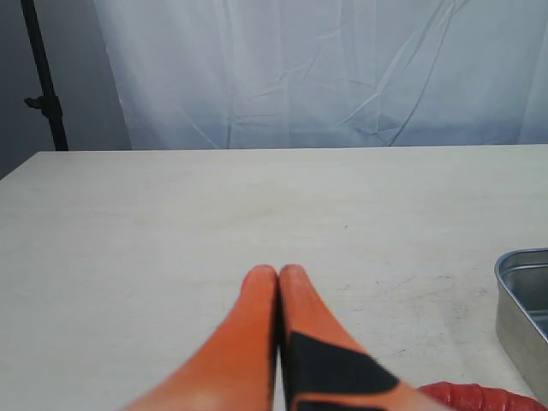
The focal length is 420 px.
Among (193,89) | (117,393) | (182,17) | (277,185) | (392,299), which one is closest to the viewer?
(117,393)

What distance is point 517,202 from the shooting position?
1.749 ft

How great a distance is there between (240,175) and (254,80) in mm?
187

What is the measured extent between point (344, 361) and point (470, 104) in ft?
2.46

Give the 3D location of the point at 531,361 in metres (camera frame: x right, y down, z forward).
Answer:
(0.179, 0.122, 0.294)

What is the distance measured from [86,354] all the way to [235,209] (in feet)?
0.79

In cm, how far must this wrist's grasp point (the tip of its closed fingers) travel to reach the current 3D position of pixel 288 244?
34.8

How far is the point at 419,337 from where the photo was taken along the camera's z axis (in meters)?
0.35

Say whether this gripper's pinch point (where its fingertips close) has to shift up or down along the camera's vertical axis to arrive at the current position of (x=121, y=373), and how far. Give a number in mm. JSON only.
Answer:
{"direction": "down", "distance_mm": 112}

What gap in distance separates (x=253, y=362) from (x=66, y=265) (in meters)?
0.43

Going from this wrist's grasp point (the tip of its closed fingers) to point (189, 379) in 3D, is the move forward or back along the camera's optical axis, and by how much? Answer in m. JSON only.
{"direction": "back", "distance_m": 0.054}

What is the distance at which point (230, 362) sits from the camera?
7.1 centimetres

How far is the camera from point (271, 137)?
75.7 centimetres

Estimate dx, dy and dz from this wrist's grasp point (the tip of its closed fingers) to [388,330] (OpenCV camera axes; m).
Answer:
(0.095, 0.089, 0.236)

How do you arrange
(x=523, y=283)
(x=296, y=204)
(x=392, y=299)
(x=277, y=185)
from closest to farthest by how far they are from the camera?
(x=523, y=283), (x=392, y=299), (x=296, y=204), (x=277, y=185)

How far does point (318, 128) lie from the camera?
752 millimetres

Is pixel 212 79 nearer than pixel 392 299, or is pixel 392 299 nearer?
pixel 392 299

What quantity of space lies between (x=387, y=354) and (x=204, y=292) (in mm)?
173

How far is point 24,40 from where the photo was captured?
71.3 cm

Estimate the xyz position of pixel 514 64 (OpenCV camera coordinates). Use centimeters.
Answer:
(39.3, -19.8, 69.4)

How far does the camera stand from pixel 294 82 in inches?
28.07

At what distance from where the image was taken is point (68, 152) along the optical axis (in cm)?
71.1

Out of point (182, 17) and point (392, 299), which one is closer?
point (392, 299)

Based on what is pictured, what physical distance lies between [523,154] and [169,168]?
0.55 m

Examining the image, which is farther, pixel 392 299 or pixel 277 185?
pixel 277 185

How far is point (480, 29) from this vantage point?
668mm

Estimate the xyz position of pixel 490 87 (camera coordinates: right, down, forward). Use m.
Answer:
(0.364, -0.164, 0.713)
